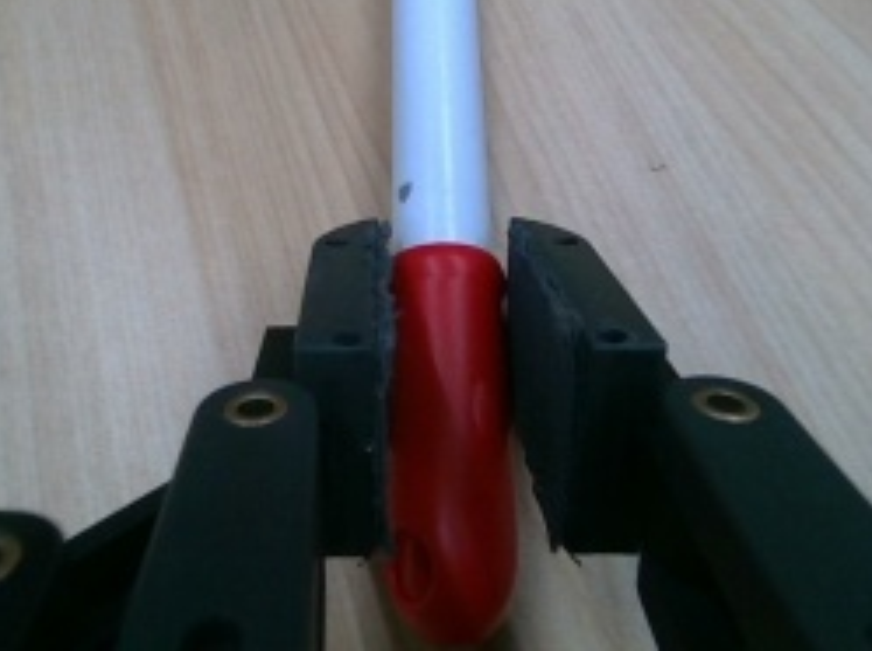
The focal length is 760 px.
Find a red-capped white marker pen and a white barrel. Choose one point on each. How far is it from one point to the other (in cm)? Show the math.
Red-capped white marker pen: pixel (453, 558), depth ~ 7.8 cm
White barrel: pixel (439, 152), depth ~ 10.1 cm
Offset across the image ~ 4.4 cm
Depth offset = 10.1 - 7.8 = 2.3 cm
Distance = sqrt(offset across the image**2 + depth offset**2) = sqrt(4.4**2 + 2.3**2) = 5.0 cm
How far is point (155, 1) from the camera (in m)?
0.147
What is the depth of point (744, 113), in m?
0.132
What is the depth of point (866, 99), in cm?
13.3
